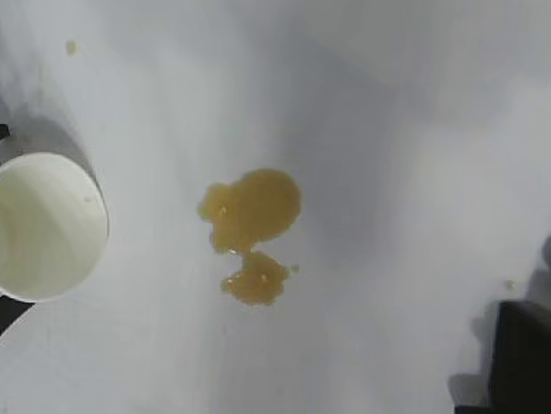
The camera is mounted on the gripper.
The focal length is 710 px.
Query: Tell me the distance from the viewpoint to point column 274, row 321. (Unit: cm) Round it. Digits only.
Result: 32
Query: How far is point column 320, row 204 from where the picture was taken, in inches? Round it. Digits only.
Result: 12
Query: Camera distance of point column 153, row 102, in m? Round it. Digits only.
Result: 0.33
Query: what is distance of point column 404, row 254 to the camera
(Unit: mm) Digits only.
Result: 283
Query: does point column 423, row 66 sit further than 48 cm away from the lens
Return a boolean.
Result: false
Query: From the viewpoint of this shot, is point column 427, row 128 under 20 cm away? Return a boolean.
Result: false
